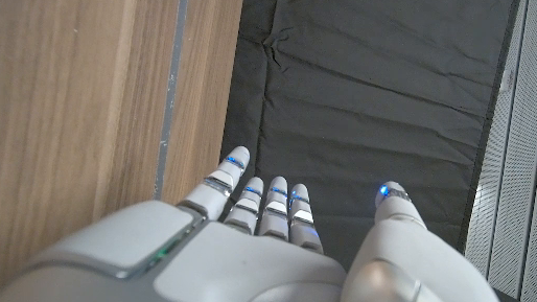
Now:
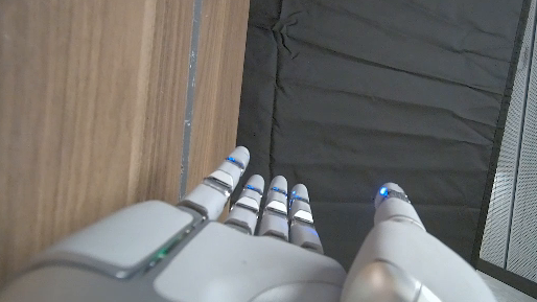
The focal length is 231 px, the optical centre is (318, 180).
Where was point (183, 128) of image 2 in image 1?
[158, 148]
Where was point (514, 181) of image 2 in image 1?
[497, 198]
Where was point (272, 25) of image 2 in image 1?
[263, 39]
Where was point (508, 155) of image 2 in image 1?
[492, 172]
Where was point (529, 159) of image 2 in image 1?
[511, 178]
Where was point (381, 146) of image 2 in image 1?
[367, 162]
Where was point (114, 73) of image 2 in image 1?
[82, 109]
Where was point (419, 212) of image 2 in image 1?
hidden
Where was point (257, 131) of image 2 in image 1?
[244, 141]
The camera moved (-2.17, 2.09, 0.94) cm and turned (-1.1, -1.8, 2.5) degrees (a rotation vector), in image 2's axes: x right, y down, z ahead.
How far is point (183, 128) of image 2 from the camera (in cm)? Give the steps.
In image 1: (158, 148)
Lens distortion: small
With the camera's turn undone = (158, 148) rotated by (1.1, 1.8, -2.5) degrees = (167, 151)
Parallax in y = 151 - 128 = 23 px
Pixels from centre = 151 - 180 = -29 px
Depth = (focal length * move down - pixels from centre * move ahead) / parallax = (231 * 2.09 - (-29) * 0.94) / 23 = (482.79 - (-27.26)) / 23 = 510.05 / 23 = 22.2 cm
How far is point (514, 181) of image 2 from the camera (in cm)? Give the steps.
In image 1: (497, 198)
Lens distortion: small
With the camera's turn undone = (497, 198) rotated by (1.1, 1.8, -2.5) degrees = (509, 186)
Parallax in x = 509 - 514 = -5 px, too small to triangulate
Depth by eye ≈ 140.6 cm
